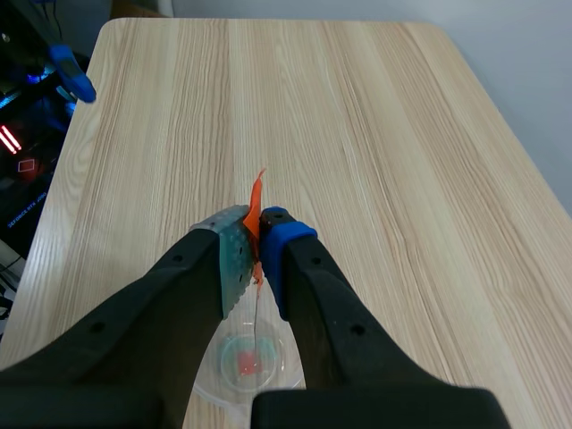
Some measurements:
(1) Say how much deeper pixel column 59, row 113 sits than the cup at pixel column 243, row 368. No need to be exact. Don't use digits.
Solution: seventy-two centimetres
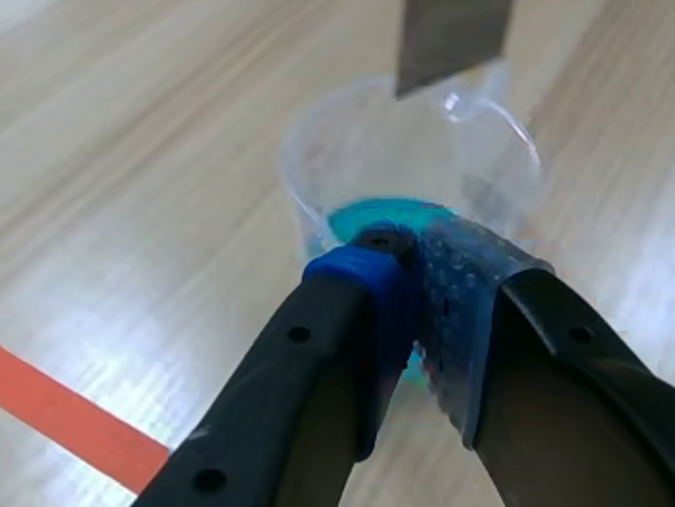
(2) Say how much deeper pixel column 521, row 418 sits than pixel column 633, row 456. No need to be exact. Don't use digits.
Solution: two centimetres
